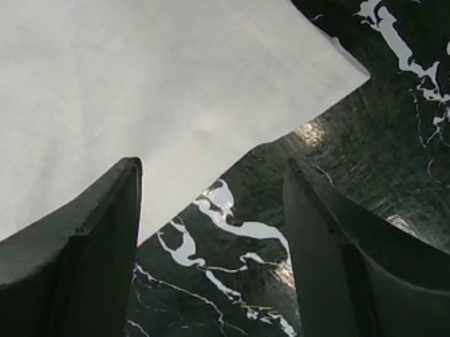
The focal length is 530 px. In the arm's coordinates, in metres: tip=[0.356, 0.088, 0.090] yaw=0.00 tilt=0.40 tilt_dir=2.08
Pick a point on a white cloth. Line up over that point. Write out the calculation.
White cloth: pixel (31, 15)
Going straight down, the gripper lands at: (249, 64)
Offset right in the picture ≈ -0.096 m
Offset up in the picture ≈ 0.013 m
Picture right, in the arm's axes = (cos(yaw), sin(yaw)) = (cos(0.00), sin(0.00)) = (1.000, 0.000)
Picture up, in the arm's axes = (-sin(yaw), cos(yaw)) = (0.000, 1.000)
Move = offset right × picture right + offset up × picture up = -0.096 × (1.000, 0.000) + 0.013 × (0.000, 1.000) = (-0.096, 0.013) m
Goal = tip + move = (0.356, 0.088) + (-0.096, 0.013) = (0.260, 0.101) m
Distance to move = √((-0.096)² + 0.013²) = 0.097 m
Lined up before moving (within 0.02 m)? 0.097 ≥ 0.02, so no
